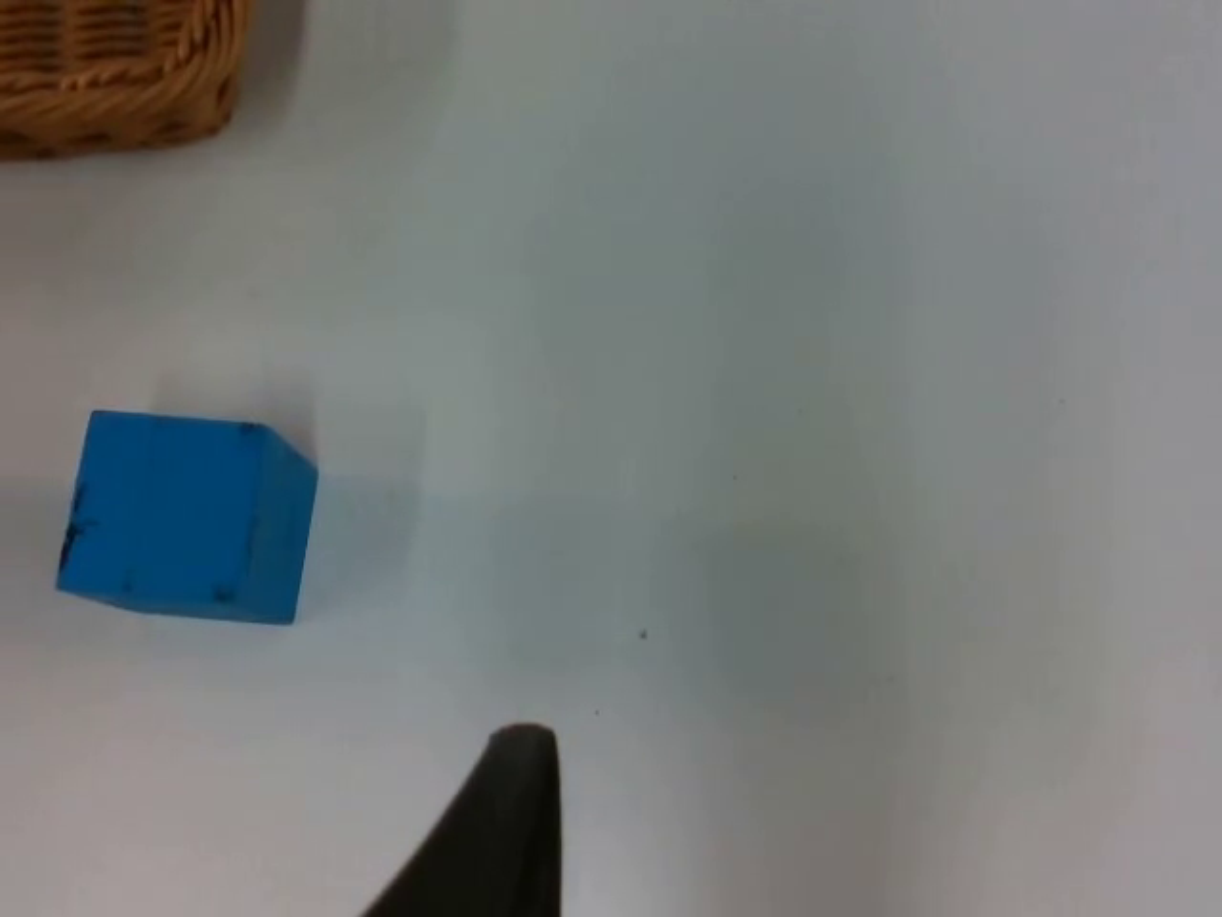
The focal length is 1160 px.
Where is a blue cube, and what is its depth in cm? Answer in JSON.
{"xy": [182, 518], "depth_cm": 30.8}
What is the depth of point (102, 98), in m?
0.319
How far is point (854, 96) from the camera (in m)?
0.385
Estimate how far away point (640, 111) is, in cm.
38.6
